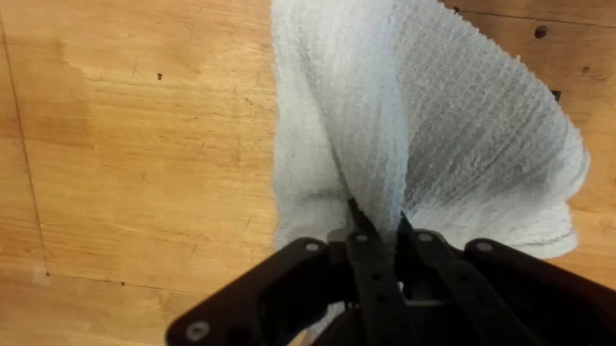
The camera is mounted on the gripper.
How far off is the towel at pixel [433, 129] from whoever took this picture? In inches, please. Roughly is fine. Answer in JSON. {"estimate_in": 7}
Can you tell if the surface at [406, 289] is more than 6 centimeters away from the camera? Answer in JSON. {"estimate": true}
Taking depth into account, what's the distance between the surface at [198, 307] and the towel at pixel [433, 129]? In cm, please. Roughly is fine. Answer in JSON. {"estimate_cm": 13}
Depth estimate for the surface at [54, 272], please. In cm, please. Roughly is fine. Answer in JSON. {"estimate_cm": 40}
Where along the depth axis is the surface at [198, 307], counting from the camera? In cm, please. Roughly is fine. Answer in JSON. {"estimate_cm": 9}
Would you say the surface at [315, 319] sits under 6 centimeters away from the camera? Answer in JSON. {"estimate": false}
